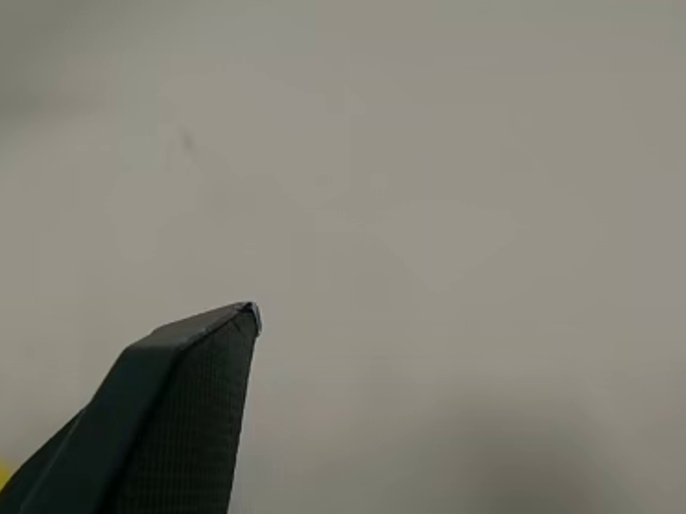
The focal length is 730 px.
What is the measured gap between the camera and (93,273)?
0.189 m

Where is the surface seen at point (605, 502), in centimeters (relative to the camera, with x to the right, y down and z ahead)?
(4.9, 4.6, 13.1)

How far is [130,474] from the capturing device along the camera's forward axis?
66 millimetres

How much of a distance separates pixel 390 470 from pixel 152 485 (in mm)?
75

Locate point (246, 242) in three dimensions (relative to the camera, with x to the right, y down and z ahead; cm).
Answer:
(-2.5, -0.4, 19.6)

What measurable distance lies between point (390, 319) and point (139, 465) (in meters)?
0.106

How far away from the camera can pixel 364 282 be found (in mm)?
181

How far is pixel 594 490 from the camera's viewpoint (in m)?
0.133

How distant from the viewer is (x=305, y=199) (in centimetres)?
21.1

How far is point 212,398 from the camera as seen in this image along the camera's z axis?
0.088 meters

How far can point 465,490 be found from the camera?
13.4 cm

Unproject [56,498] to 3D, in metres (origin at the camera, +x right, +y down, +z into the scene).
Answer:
(-0.024, 0.020, 0.063)

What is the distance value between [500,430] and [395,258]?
0.060 meters

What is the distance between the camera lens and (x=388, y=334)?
16.6 cm

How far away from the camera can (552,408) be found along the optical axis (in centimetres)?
14.7
